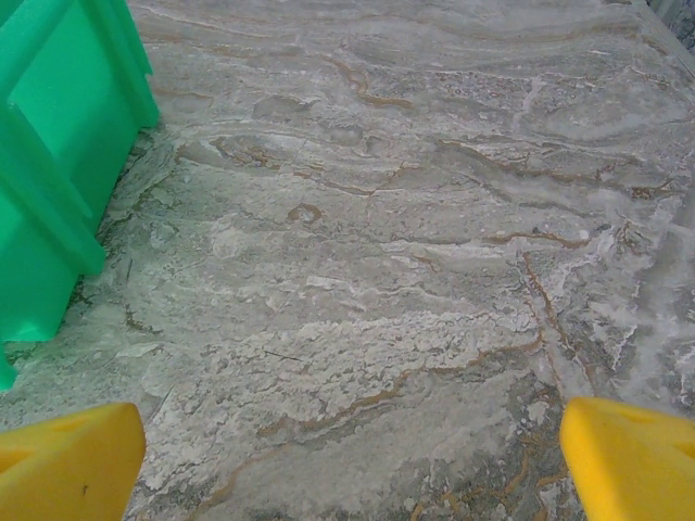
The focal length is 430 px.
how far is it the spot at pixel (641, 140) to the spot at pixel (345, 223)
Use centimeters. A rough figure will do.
17
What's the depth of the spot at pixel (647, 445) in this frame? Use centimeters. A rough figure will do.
7
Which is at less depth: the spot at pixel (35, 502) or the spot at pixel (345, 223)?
spot at pixel (35, 502)
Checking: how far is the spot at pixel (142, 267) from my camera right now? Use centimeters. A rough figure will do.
17
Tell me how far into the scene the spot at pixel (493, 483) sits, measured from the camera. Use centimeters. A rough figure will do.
13
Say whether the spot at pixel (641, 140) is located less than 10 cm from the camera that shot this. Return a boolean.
False
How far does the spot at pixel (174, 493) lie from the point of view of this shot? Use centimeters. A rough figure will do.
13
